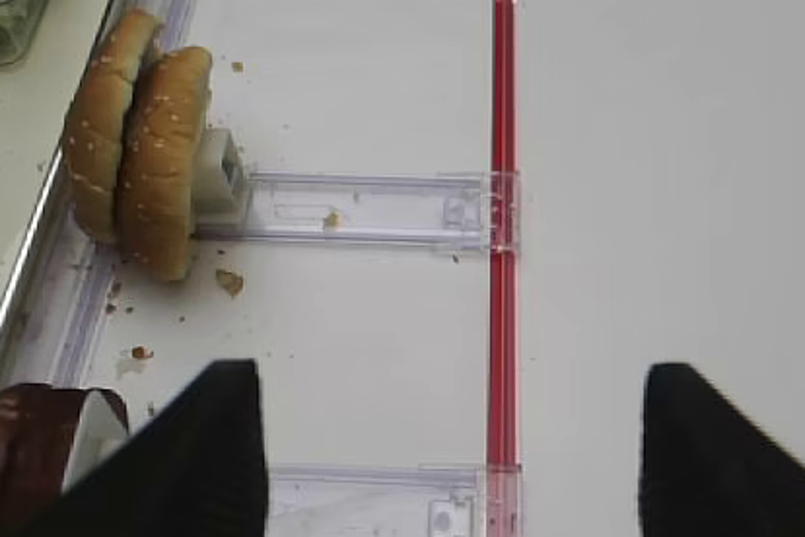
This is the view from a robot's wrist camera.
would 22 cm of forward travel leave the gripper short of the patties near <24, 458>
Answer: no
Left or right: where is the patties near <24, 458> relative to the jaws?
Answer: left
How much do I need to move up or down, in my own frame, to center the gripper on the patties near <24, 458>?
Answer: 10.9 cm down
